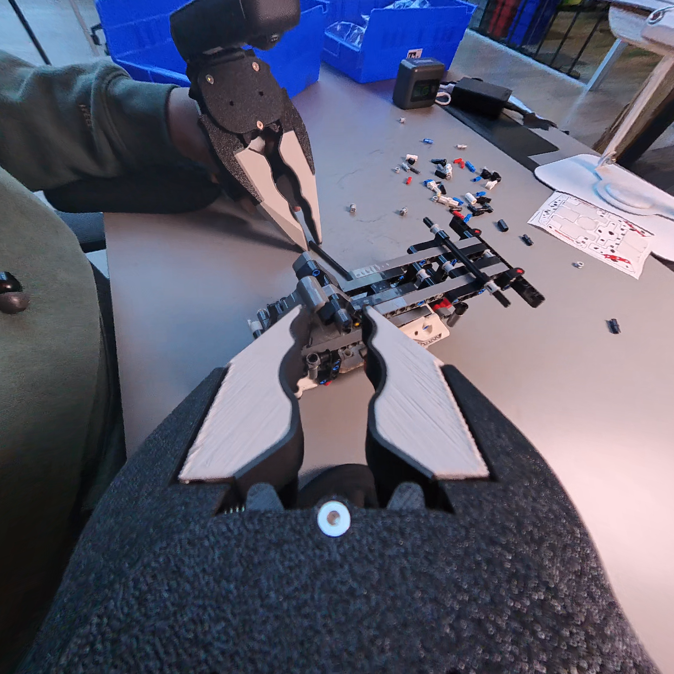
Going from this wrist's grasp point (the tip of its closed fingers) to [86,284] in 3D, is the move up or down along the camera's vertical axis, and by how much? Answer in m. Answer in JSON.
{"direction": "up", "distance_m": 0.023}

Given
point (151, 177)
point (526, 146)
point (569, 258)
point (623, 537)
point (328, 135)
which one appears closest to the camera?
point (623, 537)

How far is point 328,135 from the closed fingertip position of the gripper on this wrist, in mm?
420

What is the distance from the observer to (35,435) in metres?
0.141

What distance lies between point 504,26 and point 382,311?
5.625 m

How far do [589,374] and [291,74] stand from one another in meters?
0.598

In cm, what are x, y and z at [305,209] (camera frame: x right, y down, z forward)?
(-3.1, -13.0, 28.6)

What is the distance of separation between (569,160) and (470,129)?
169 mm

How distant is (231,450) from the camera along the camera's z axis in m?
0.068

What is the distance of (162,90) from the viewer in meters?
0.260

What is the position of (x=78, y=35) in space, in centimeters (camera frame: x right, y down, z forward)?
(-215.6, -251.0, 235.8)

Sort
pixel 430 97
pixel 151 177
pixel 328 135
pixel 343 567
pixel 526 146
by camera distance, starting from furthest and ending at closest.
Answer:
pixel 430 97, pixel 526 146, pixel 328 135, pixel 151 177, pixel 343 567

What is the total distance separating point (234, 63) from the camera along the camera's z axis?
0.227 m

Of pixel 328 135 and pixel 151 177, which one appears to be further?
pixel 328 135

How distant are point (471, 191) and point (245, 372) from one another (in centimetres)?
42.8

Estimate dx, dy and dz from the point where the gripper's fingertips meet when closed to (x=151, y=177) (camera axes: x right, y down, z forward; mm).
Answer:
(-204, -162, 159)

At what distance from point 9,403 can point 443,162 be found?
51.3cm

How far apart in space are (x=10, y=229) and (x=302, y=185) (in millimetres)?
210

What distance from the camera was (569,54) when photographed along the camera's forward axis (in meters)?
3.293

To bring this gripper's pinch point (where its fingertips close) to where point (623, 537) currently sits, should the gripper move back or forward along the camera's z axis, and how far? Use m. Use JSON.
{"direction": "forward", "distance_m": 0.031}

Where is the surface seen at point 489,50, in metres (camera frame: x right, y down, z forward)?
(1.844, -3.465, 3.419)

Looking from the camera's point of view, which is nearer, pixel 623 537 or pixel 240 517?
pixel 240 517

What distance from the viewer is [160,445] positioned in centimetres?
6.9

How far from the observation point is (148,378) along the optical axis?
21.3cm

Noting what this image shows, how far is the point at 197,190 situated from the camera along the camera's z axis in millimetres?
317

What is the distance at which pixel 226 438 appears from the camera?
0.071 metres

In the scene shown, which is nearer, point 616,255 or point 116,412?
point 116,412
